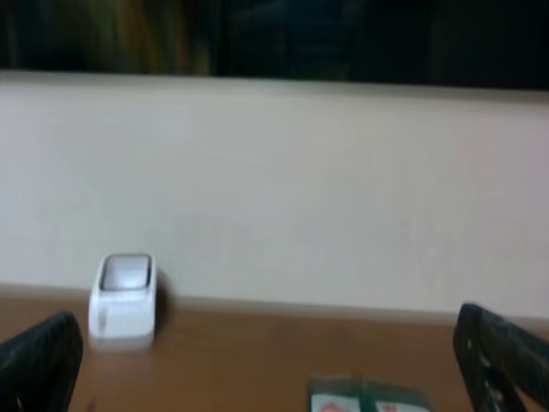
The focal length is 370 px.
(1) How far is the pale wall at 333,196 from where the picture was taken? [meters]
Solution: 0.614 m from the camera.
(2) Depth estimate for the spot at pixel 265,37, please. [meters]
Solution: Somewhere near 0.582 m.
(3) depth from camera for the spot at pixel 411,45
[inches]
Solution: Looks like 22.9 in.
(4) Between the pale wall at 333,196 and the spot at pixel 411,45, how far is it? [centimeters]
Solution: Estimated: 26.4 cm.
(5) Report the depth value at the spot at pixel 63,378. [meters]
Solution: 0.086 m from the camera.
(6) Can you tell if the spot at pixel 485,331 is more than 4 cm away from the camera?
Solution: Yes.
